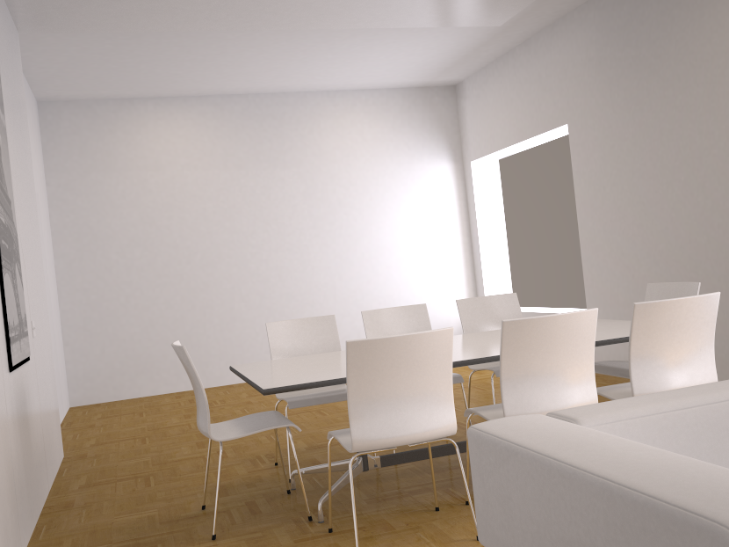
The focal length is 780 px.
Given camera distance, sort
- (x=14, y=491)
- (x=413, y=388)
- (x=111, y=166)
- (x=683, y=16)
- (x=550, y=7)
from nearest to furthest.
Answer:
1. (x=413, y=388)
2. (x=14, y=491)
3. (x=683, y=16)
4. (x=550, y=7)
5. (x=111, y=166)

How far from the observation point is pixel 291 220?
964cm

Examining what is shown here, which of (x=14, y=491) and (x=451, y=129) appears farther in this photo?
(x=451, y=129)

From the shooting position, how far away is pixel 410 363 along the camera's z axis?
128 inches

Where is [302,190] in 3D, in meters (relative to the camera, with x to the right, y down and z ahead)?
(-0.77, -1.03, 9.69)

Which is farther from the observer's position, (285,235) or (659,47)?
(285,235)

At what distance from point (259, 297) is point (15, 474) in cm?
578

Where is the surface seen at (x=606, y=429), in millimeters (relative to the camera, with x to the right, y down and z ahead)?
(497, 321, 1609)

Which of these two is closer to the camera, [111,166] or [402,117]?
[111,166]

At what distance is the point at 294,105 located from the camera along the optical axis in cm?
969

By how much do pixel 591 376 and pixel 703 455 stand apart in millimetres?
1940

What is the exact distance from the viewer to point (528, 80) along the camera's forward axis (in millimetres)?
8534

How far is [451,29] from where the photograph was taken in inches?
307

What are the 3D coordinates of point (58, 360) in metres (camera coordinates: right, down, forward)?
(-3.22, 0.91, 8.13)

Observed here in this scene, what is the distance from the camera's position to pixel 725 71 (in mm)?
5823

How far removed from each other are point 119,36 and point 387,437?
5.14 meters

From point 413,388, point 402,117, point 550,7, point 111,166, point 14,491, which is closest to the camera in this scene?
point 413,388

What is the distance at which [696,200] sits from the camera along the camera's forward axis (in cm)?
625

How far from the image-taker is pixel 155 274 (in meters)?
9.15

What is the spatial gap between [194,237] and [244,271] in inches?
28.3

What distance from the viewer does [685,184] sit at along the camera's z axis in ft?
20.8

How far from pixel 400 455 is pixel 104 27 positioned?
13.6ft

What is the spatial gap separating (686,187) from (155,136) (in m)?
5.89
